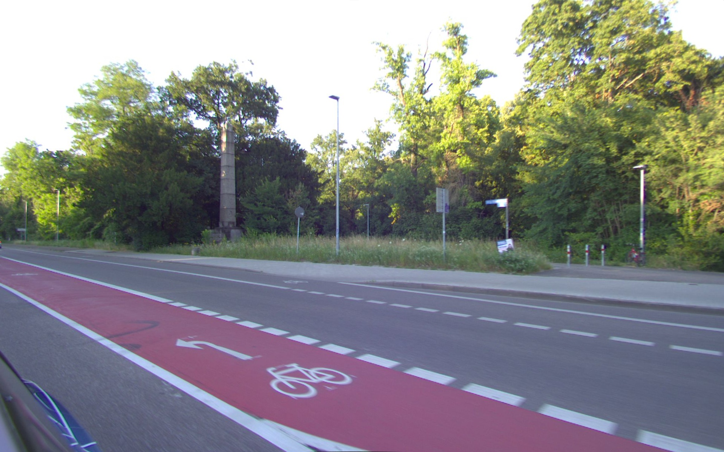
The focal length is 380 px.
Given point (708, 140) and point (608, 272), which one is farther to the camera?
point (708, 140)

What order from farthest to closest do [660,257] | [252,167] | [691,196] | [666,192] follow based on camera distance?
[252,167] → [691,196] → [666,192] → [660,257]

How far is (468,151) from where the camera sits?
33.0 meters

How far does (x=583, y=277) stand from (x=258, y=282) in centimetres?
1081

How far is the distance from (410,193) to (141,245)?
991 inches

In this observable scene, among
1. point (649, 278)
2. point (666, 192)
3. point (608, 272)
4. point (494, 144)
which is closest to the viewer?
point (649, 278)

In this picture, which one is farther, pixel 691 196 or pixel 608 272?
pixel 691 196

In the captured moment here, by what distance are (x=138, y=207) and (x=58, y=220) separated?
41648 mm

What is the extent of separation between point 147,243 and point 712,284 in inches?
1389

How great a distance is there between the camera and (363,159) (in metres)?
62.5

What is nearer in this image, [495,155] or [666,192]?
[666,192]

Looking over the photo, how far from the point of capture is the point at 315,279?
14332mm

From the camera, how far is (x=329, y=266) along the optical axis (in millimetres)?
18390

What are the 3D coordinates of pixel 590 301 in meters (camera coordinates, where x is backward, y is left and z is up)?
(-9.03, -5.61, -1.79)

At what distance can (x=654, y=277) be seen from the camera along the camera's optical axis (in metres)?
12.0

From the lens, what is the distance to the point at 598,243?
2063cm

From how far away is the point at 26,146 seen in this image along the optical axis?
214 feet

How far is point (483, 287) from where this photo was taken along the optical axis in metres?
10.6

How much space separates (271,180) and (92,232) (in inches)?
1070

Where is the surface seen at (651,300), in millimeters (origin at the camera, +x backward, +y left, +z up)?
(-8423, -6600, -1638)

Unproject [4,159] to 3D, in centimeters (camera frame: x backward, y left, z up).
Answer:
(-7043, 6594, 1194)

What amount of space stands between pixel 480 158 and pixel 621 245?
2383 centimetres

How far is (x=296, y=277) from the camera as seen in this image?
15.2 metres
